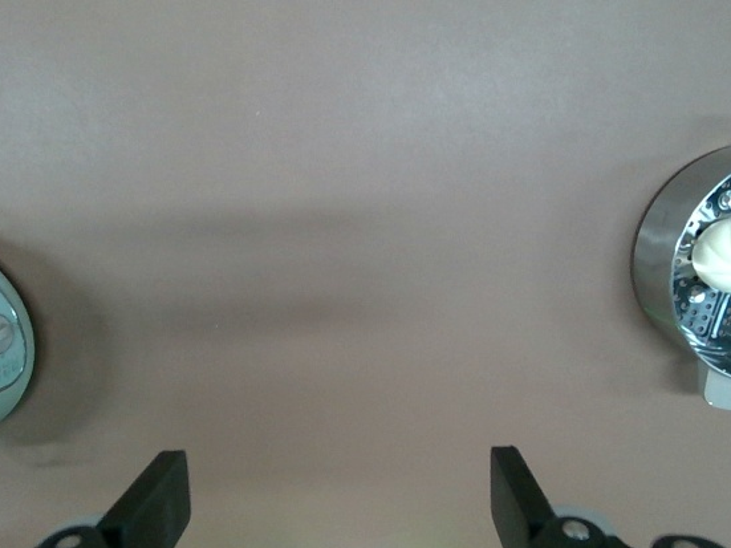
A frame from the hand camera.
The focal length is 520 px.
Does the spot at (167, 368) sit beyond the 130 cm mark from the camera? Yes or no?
No
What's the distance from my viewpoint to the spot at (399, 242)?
Estimated at 55.5 cm.
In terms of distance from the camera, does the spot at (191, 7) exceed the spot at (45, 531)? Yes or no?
No
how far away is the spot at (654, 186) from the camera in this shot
Estimated at 52.9 cm.
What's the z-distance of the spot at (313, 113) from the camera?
The camera is 52.5 cm from the spot at (313, 113).
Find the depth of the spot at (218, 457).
Its depth is about 63.0 cm.
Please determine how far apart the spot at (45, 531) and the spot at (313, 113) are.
Somewhere around 63.1 cm.
